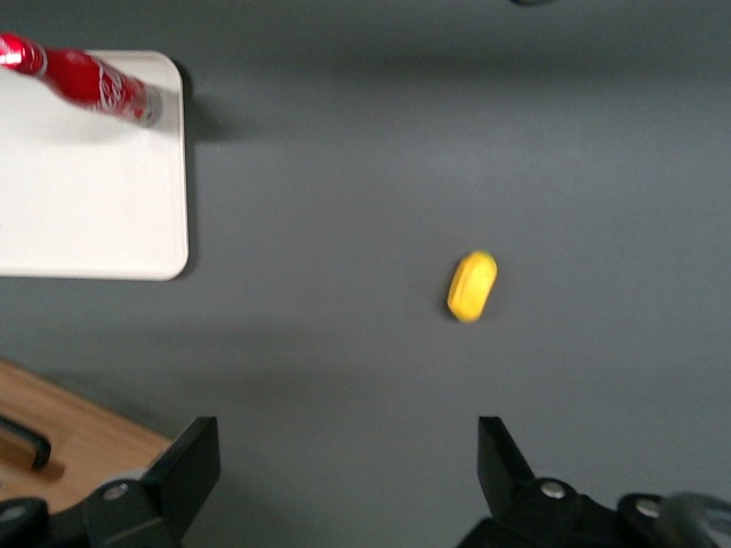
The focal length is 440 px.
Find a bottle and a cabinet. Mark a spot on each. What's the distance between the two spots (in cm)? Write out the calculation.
Bottle: pixel (97, 83), depth ≈ 41.2 cm
Cabinet: pixel (69, 451), depth ≈ 48.5 cm
Difference across the image ≈ 38.6 cm
Depth difference = 48.5 − 41.2 = 7.3 cm
Distance = √(difference across the image² + depth difference²) = √(38.6² + 7.3²) = 39.3 cm
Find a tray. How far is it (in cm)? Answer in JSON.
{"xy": [91, 217], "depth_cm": 54.2}
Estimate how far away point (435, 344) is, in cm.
56.6
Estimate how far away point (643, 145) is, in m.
0.53
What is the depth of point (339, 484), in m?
0.60
